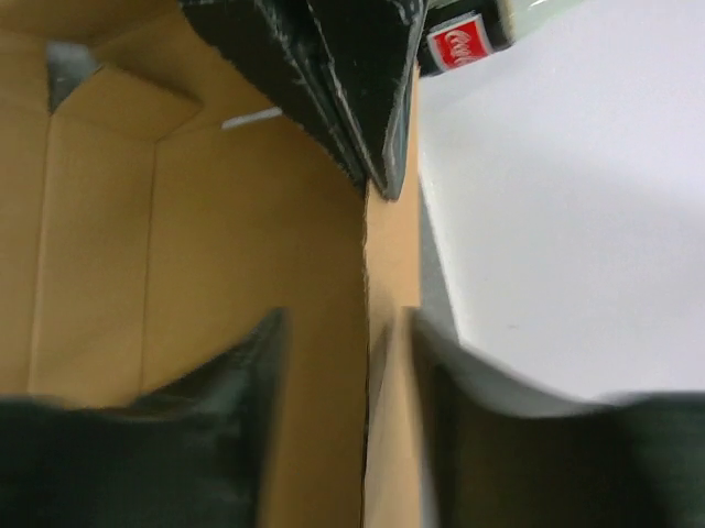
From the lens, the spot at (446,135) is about 24.8 in away.
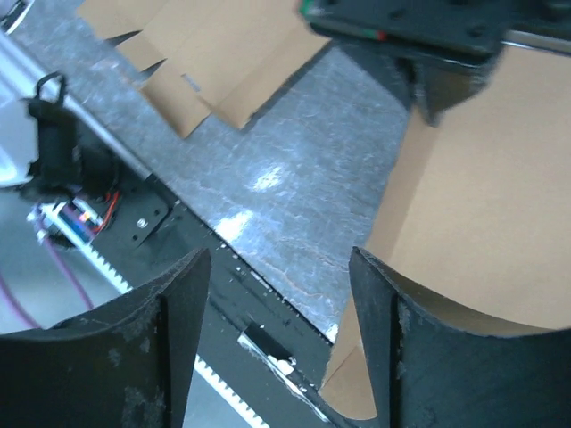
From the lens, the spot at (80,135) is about 17.0 in away.
